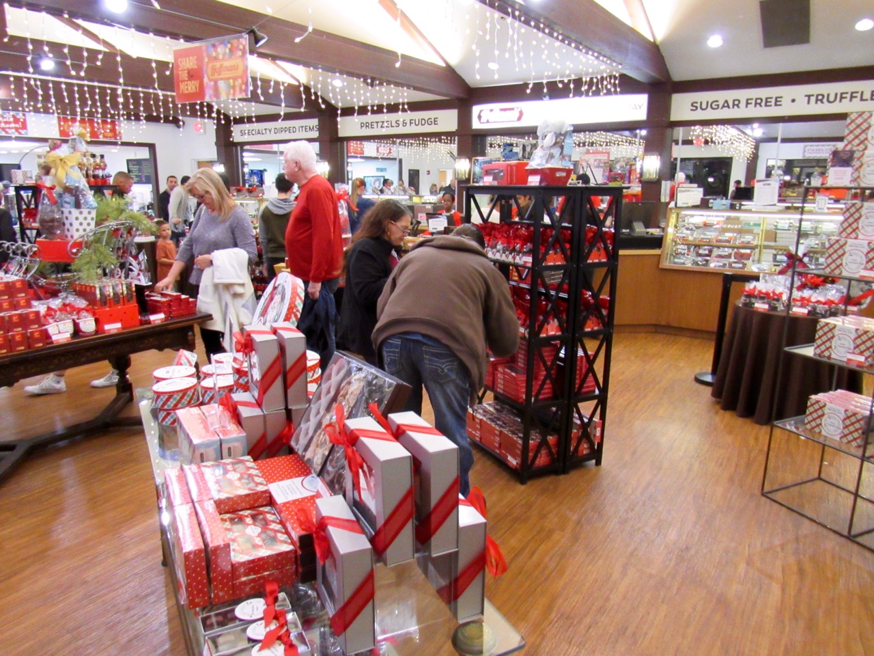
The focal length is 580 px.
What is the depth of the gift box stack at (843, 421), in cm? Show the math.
Edge pixels: (804, 419), (873, 419)
Physical size ≈ 35.8 cm
Size in the image = 873 - 804 = 69 px
Distance from the camera = focal length * physical size / size in the image = 580 * 35.8 / 69 = 300.9 cm
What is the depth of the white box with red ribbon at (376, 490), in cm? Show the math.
Edge pixels: (377, 422), (380, 560)
Physical size ≈ 27.0 cm
Size in the image = sqrt((380 - 377)^2 + (560 - 422)^2) = 138 px
Distance from the camera = focal length * physical size / size in the image = 580 * 27.0 / 138 = 113.5 cm
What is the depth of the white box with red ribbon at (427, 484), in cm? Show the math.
Edge pixels: (411, 411), (444, 553)
Physical size ≈ 29.6 cm
Size in the image = sqrt((444 - 411)^2 + (553 - 411)^2) = 146 px
Distance from the camera = focal length * physical size / size in the image = 580 * 29.6 / 146 = 117.6 cm
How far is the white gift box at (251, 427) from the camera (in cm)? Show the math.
Edge pixels: (238, 392), (258, 458)
Physical size ≈ 20.9 cm
Size in the image = sqrt((258 - 238)^2 + (458 - 392)^2) = 69 px
Distance from the camera = focal length * physical size / size in the image = 580 * 20.9 / 69 = 175.7 cm
